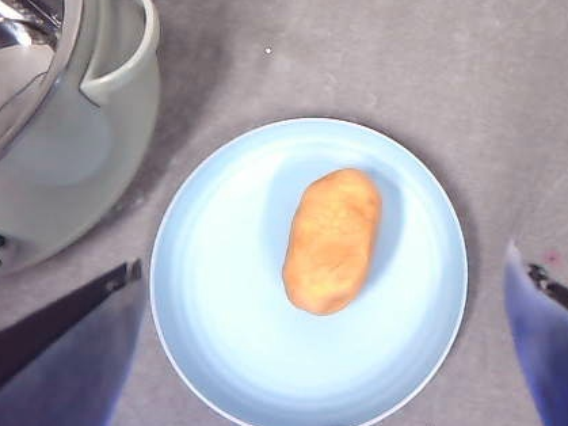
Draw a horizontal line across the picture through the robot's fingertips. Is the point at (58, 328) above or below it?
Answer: In the picture, the point at (58, 328) is below the robot's fingertips.
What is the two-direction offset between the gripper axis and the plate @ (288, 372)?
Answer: The gripper should go 1.0 inches to the left and 7.5 inches down.
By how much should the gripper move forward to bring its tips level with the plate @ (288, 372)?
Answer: Roughly 7.6 inches ahead of the tips.
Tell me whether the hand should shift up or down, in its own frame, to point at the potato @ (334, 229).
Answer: The gripper should go down.
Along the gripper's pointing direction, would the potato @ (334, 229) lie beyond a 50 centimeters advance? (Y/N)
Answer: N
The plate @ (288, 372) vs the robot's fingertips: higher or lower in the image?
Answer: In the image, the plate @ (288, 372) appears lower than the robot's fingertips.
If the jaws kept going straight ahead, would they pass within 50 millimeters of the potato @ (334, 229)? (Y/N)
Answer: N
